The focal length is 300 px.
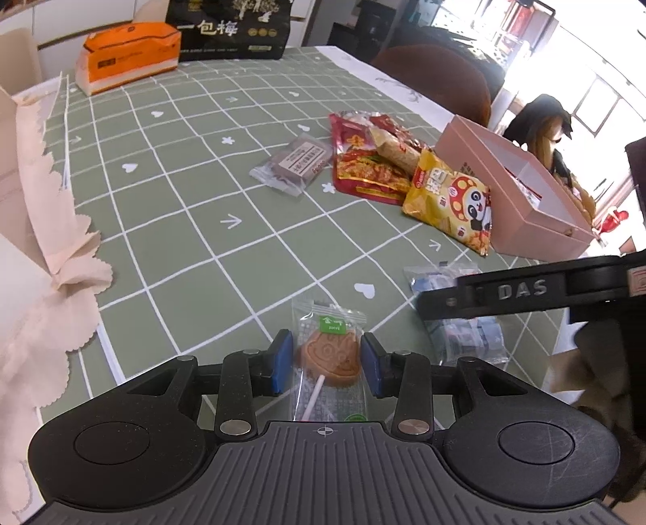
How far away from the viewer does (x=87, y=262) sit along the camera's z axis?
0.490 feet

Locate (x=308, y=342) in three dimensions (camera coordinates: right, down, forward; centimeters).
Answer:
(-0.7, 3.7, 14.6)

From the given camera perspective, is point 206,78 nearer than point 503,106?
Yes

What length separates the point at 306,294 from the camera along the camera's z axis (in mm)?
193

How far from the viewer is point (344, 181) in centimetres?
27.6

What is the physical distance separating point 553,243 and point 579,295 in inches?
9.62

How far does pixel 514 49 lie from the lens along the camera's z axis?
1366mm

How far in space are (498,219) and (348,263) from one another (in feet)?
0.629

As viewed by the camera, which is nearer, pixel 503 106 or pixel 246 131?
pixel 246 131

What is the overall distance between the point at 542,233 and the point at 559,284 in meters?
0.206

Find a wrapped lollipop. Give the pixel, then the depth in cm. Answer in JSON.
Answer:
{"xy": [329, 358], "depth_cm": 14.1}

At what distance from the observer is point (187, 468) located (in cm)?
4.5

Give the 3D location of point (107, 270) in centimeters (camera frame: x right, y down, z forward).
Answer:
(-13.5, 0.2, 15.4)

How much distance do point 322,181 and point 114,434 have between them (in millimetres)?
256

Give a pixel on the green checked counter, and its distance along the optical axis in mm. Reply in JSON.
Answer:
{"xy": [182, 194], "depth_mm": 212}

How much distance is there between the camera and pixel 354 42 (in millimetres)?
1783

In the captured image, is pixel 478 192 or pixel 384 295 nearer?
pixel 384 295

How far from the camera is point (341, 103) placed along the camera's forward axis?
1.341 feet

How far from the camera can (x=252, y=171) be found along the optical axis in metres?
0.251
